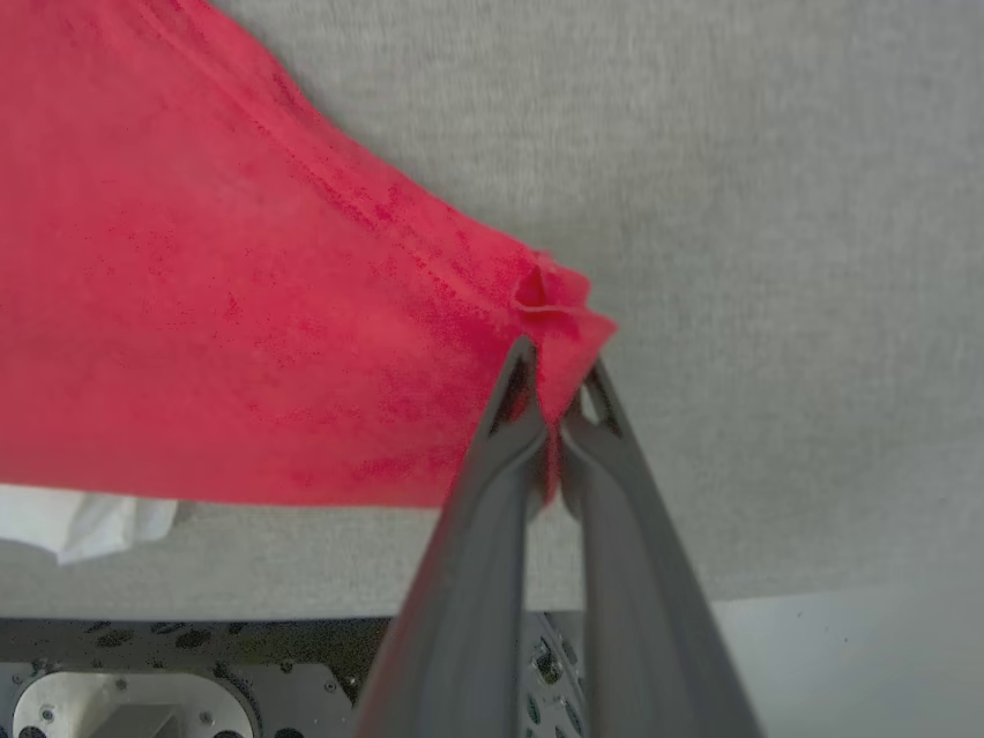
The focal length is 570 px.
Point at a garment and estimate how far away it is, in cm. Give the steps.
Position in the image: (153, 303)
Endpoints: (209, 5), (209, 499)
Size in pixels = 499 - 5 = 494 px
Actual size ≈ 12.7 cm
Depth = focal length × actual size / size in pixels = 570 × 12.7 / 494 = 14.7 cm
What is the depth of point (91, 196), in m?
0.14
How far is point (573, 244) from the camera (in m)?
0.15
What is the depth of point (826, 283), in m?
0.15
